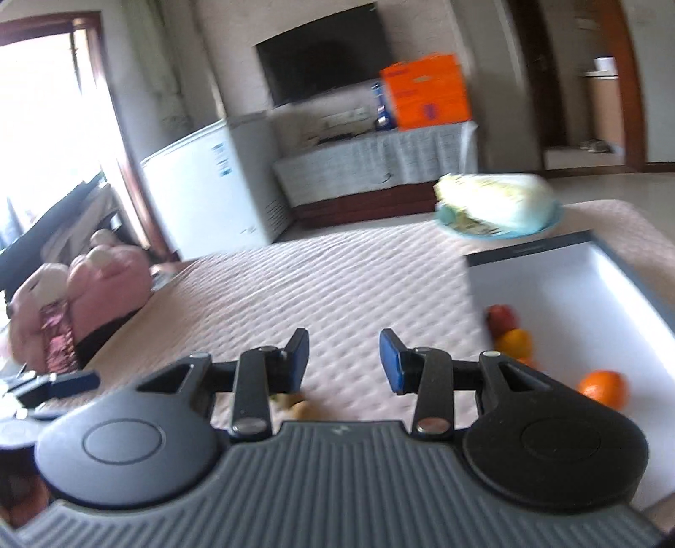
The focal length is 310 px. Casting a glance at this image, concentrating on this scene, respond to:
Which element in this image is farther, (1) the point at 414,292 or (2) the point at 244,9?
(2) the point at 244,9

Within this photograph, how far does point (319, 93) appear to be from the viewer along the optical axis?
202.5 cm

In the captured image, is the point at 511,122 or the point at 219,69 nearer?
the point at 511,122

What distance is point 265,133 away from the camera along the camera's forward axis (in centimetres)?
205.3

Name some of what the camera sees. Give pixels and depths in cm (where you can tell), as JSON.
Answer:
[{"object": "blue plate", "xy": [500, 235]}, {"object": "red apple", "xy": [502, 316], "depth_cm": 24.2}, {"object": "brown fruit", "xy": [305, 410], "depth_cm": 23.8}]

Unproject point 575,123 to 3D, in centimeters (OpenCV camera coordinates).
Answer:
(249.6, -145.9, 242.2)

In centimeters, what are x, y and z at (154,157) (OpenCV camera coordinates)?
(-132.2, -71.8, 184.5)

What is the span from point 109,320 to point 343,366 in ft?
1.54

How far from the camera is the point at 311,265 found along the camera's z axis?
0.52 metres

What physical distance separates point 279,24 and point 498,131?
5.719ft

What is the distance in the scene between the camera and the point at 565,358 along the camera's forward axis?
0.687 feet

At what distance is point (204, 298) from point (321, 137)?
6.336 feet

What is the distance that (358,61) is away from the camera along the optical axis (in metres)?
1.78

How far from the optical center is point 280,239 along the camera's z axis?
211.0 cm

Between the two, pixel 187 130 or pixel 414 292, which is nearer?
pixel 414 292

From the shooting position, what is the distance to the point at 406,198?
1.79 meters

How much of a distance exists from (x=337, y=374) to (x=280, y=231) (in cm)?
189.1

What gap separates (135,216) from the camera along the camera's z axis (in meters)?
2.13
